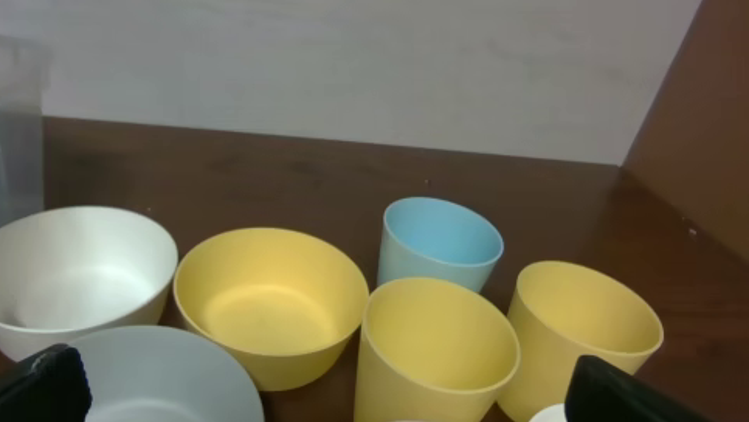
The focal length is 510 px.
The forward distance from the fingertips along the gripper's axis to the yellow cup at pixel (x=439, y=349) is 15 cm.
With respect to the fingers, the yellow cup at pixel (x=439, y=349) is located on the right.
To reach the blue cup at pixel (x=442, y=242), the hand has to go right.
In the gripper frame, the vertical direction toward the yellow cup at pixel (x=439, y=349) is down.
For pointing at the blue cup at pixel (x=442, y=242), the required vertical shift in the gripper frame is down.
